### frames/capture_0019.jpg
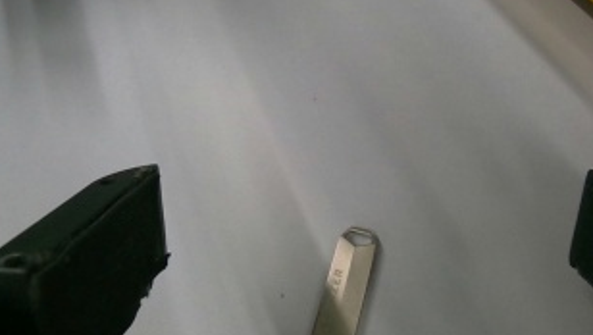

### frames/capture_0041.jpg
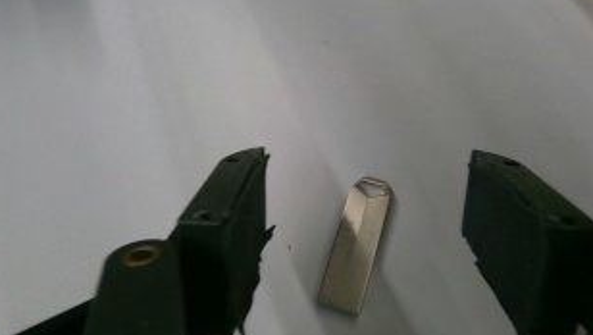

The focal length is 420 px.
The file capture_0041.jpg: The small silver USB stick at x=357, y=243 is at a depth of 120 millimeters.
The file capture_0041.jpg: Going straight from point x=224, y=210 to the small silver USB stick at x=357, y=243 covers 58 millimeters.
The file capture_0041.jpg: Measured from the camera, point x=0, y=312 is 133 millimeters away.
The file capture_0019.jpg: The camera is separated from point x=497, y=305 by 121 millimeters.
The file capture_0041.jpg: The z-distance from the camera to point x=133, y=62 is 160 millimeters.
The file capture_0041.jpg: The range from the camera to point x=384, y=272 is 118 millimeters.
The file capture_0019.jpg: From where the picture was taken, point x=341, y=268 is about 132 millimeters away.
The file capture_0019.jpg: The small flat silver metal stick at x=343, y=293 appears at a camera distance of 129 millimeters.
